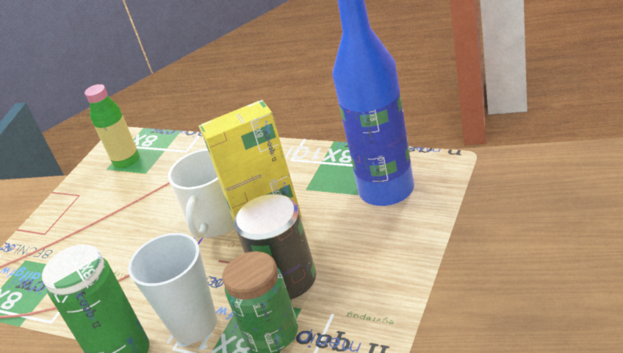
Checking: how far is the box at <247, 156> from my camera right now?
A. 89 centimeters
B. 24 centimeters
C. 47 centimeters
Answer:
A.
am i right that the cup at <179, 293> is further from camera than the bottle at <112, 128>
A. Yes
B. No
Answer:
B.
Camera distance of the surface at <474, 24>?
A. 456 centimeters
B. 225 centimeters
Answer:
B.
